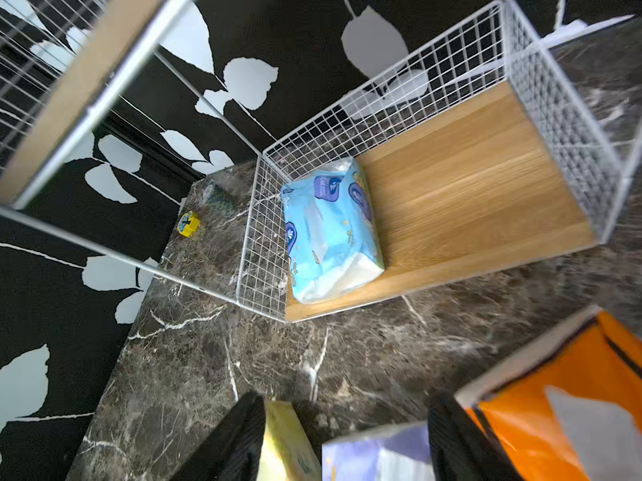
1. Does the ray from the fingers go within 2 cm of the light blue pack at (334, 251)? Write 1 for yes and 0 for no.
0
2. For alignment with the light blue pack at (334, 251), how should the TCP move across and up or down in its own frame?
0.9 cm to the left, 2.9 cm down
